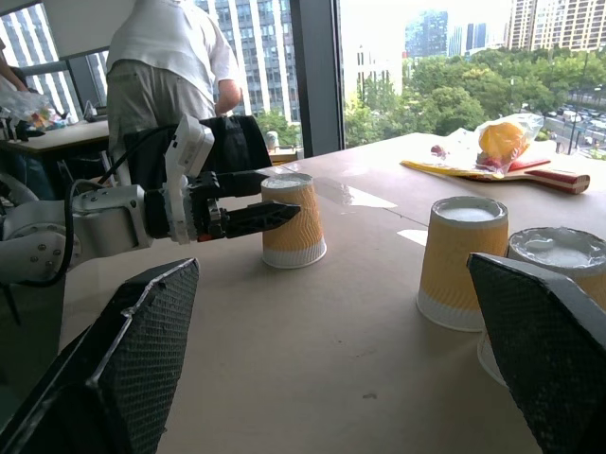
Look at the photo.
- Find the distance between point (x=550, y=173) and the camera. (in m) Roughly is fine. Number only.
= 0.51
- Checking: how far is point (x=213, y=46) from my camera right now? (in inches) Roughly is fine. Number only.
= 52
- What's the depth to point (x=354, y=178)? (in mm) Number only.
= 656
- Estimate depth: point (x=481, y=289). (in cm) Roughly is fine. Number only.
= 10
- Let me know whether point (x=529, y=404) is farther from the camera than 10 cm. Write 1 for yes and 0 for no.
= 0
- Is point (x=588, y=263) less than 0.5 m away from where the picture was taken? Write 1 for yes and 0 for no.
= 1
